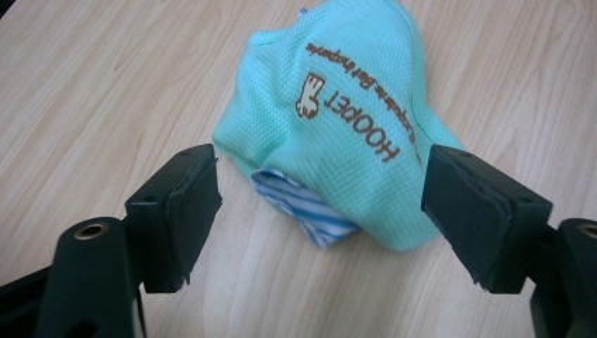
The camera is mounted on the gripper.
[request] Work out how much farther the spot at pixel (442, 89) lies from the camera than the blue-striped cloth at (303, 211) does.
1: 1.8 cm
2: 2.9 cm
3: 7.4 cm
4: 4.6 cm
[reply] 2
[request] Could you work out the distance between the wooden table at (106, 92) and the blue-striped cloth at (303, 211)?
1: 13.9 cm
2: 19.5 cm
[reply] 2
[request] Can you tell me which is farther away, the wooden table at (106, 92) or the spot at pixel (237, 102)?
1: the spot at pixel (237, 102)
2: the wooden table at (106, 92)
[reply] 2
[request] Find the real distance, not the image one, between the spot at pixel (307, 57) and the spot at pixel (456, 300).
1: 14.5 cm
2: 28.9 cm
[reply] 1
[request] Give the depth of the spot at pixel (456, 300) relative to the camera.
1: 15.4 cm
2: 8.1 cm
[reply] 1
